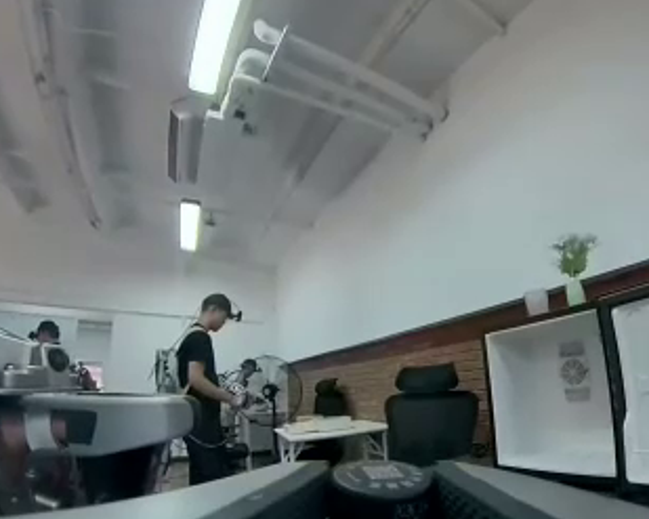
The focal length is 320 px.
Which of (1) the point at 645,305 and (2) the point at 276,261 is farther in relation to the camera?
(2) the point at 276,261

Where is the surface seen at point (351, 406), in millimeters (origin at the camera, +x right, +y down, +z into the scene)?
(233, 1423, 2862)

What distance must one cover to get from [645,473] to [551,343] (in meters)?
0.561

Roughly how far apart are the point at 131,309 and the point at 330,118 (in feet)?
13.276

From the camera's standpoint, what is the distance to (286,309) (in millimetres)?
4792

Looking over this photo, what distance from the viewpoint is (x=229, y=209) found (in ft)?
13.644

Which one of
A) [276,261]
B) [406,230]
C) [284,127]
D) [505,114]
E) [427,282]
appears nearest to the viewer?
[505,114]

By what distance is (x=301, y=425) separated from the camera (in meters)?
2.266

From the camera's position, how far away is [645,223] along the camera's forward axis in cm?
84.0

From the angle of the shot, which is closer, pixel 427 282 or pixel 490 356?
pixel 490 356

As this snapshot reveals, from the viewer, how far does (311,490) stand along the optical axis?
0.289 feet

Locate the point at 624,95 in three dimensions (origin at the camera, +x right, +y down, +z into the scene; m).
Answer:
(1.237, -0.779, 0.946)

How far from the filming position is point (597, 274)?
1.002m

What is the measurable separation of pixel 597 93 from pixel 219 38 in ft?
6.636

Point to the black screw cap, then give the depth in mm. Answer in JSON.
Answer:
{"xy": [383, 509], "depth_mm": 77}

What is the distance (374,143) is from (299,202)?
1.322 metres

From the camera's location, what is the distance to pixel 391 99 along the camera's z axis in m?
2.183

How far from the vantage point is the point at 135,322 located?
4595 millimetres
